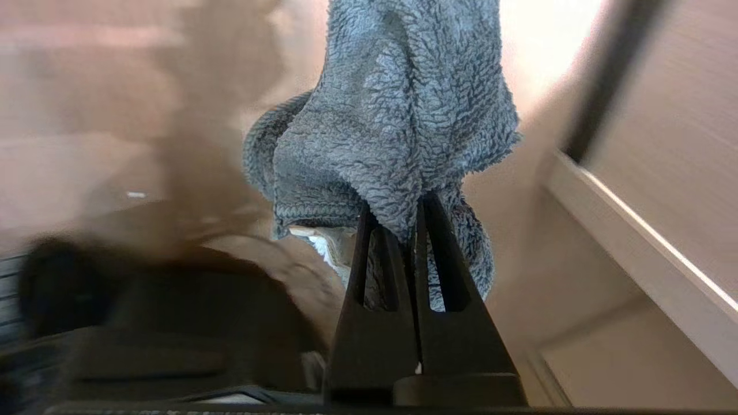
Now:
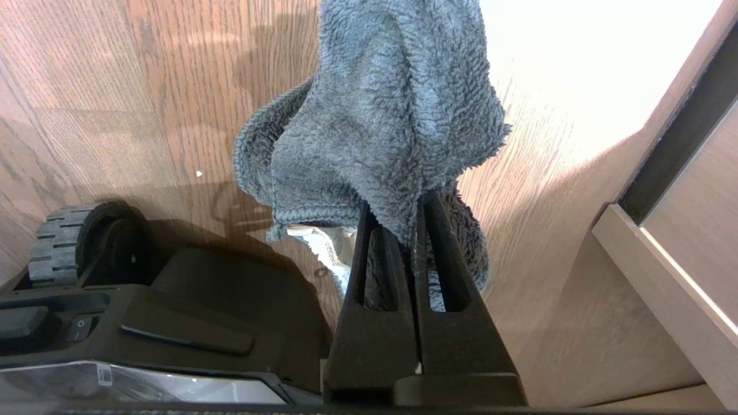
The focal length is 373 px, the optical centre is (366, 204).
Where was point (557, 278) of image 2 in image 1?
[518, 231]
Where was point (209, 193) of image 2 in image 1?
[151, 213]
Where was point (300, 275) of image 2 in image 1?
[264, 275]
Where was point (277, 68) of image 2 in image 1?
[196, 70]
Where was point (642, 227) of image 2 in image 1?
[590, 173]
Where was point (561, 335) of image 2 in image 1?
[530, 282]
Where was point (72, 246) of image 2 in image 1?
[6, 299]
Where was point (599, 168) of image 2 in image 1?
[541, 121]
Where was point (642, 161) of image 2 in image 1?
[579, 108]
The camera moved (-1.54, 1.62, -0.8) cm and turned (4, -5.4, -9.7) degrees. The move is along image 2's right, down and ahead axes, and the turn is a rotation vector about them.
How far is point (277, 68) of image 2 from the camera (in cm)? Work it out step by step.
Same point in image 1: (196, 70)
Lens distortion: small
Without the rotation = (196, 70) rotated by (-4, 5.4, 9.7) degrees = (261, 81)
Shift in x = 261 - 277 = -16 px
Pixels from centre = 261 - 366 = -105 px
Depth = (focal length · move right - pixels from centre · move ahead) / shift = (373 · (-1.54) - (-105) · (-0.8)) / (-16) = (-574.42 - 84) / (-16) = -658.42 / (-16) = 41.2 cm
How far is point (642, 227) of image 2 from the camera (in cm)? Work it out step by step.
Same point in image 1: (590, 173)
Lens distortion: too large to triangulate
Estimated depth ≈ 51.3 cm
